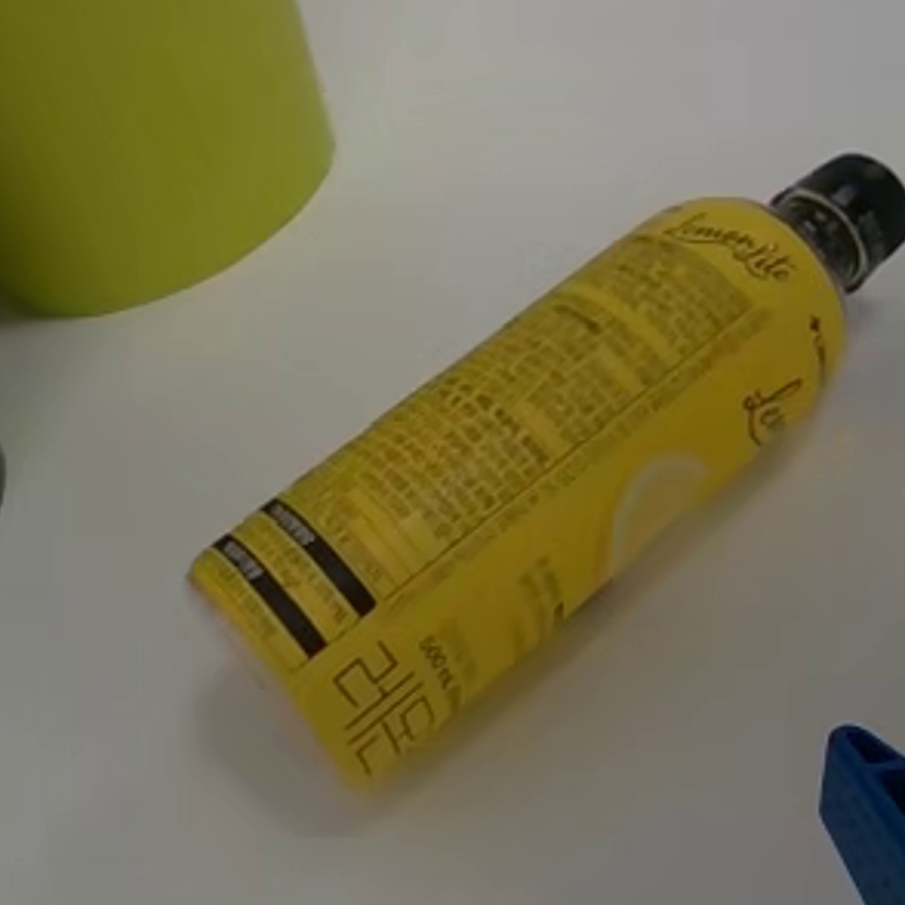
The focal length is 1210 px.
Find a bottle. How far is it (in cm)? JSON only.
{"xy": [546, 487], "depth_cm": 26.0}
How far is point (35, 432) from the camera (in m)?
0.43
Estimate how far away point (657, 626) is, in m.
0.29
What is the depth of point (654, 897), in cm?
24.0
